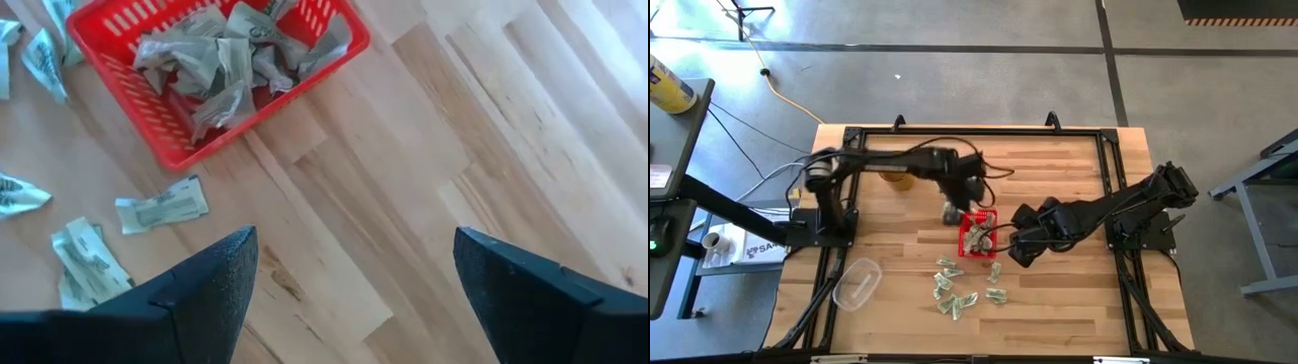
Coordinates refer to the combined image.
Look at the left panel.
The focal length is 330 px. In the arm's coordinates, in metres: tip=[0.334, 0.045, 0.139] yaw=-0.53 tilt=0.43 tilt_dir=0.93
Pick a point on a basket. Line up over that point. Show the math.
Basket: pixel (218, 54)
Going straight down, the gripper lands at: (332, 218)
Error right in the picture ≈ -0.082 m
Error up in the picture ≈ 0.115 m
Picture right, in the arm's axes = (cos(yaw), sin(yaw)) = (cos(-0.53), sin(-0.53)) = (0.863, -0.506)
Picture up, in the arm's axes = (-sin(yaw), cos(yaw)) = (0.506, 0.863)
Move = error right · picture right + error up · picture up = -0.082 · (0.863, -0.506) + 0.115 · (0.506, 0.863) = (-0.013, 0.141) m
Goal = tip + move = (0.334, 0.045) + (-0.013, 0.141) = (0.321, 0.186) m
Length of the move = √((-0.013)² + 0.141²) = 0.142 m
Already lined up (within 0.02 m)? 0.142 ≥ 0.02, so no
